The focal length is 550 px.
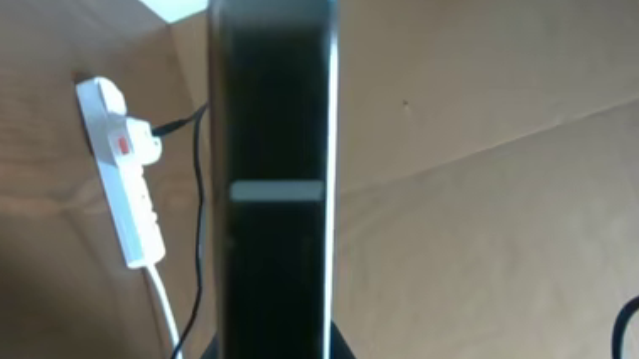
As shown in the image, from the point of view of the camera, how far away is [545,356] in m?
0.926

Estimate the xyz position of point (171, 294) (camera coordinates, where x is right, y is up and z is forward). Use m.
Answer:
(-0.177, -0.137, 0.647)

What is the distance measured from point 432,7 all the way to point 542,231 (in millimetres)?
426

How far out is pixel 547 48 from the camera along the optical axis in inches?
37.41

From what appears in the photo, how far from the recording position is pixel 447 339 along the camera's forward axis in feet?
3.119

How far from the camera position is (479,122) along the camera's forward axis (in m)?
0.956

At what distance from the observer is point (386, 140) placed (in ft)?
3.189

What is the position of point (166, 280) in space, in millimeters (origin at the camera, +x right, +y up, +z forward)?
(-182, -120, 642)

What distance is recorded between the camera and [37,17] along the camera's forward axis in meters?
0.527

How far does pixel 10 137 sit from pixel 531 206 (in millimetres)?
797

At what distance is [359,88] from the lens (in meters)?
0.980

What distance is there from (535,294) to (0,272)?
2.677ft

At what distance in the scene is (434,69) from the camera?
968 millimetres

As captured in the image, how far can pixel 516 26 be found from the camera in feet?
3.141

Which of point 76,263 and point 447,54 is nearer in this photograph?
point 76,263

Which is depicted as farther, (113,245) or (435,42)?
(435,42)

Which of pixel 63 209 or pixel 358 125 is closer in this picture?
pixel 63 209

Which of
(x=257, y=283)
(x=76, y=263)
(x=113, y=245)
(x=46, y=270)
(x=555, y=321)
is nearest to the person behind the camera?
(x=257, y=283)

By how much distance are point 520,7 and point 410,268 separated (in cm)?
48.8

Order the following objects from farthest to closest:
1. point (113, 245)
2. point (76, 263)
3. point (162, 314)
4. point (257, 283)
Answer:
point (162, 314) → point (113, 245) → point (76, 263) → point (257, 283)

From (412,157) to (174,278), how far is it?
0.477 m

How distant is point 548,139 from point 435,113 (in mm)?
189

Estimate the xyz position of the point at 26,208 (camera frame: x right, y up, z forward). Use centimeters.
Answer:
(-23.3, -2.3, 41.8)
